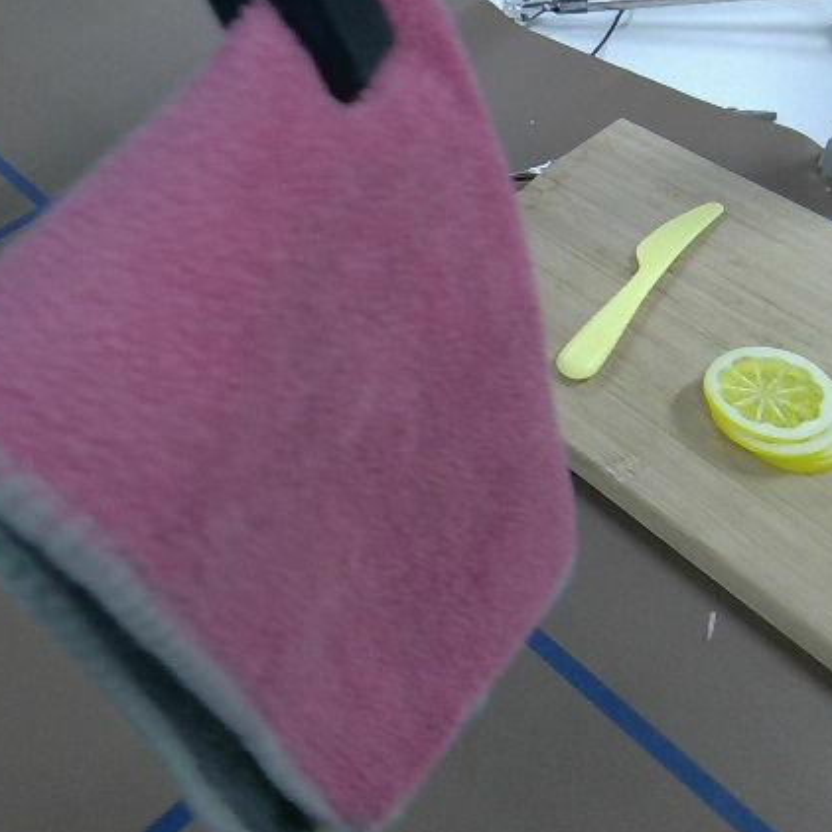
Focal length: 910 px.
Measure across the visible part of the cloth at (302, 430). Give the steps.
Physical size ≈ 11.4 cm
Edge pixels: (77, 651), (518, 219)
Size in pixels = √((518 - 77)² + (651 - 219)²) = 617 px
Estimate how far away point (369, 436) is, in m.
0.168
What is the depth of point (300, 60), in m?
0.148
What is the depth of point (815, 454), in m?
0.421
